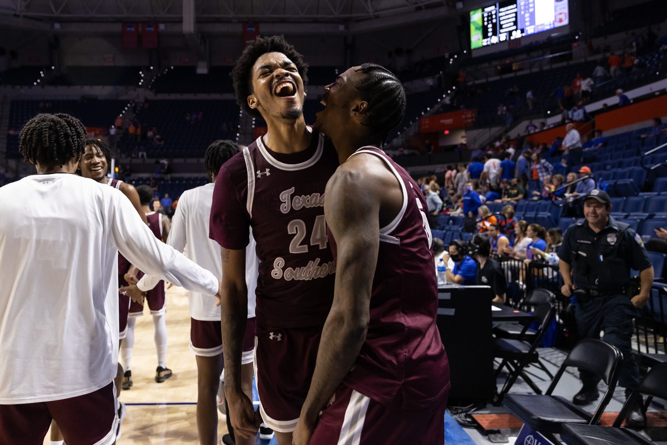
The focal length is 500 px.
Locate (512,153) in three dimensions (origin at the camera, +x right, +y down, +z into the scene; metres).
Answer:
(5.19, -2.01, 14.52)

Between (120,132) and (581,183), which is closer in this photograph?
(581,183)

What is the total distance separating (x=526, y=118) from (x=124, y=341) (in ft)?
59.5

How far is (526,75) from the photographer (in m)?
21.8

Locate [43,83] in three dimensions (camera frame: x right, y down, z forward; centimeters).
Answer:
(-1483, -708, 2559)

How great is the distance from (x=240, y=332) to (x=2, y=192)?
98 cm

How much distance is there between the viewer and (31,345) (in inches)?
68.5

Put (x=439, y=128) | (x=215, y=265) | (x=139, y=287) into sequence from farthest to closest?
(x=439, y=128) → (x=215, y=265) → (x=139, y=287)

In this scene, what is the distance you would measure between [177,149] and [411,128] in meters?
11.2

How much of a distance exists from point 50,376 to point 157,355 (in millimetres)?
3621

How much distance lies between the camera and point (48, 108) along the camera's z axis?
24203 millimetres

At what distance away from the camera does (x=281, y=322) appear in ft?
5.79

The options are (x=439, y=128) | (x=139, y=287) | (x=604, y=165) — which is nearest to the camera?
(x=139, y=287)

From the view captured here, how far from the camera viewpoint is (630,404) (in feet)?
8.63

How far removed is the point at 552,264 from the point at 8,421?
5.27 m

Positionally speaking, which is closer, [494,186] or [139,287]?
[139,287]

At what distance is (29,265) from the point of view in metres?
1.73

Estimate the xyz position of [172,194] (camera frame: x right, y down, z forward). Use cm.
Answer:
(-660, -112, 2048)

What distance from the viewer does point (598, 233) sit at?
4195 millimetres

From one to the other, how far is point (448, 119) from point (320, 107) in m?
6.01

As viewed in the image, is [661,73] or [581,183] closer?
[581,183]

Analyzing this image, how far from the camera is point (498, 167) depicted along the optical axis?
12.4 m

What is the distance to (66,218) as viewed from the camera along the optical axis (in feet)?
5.78
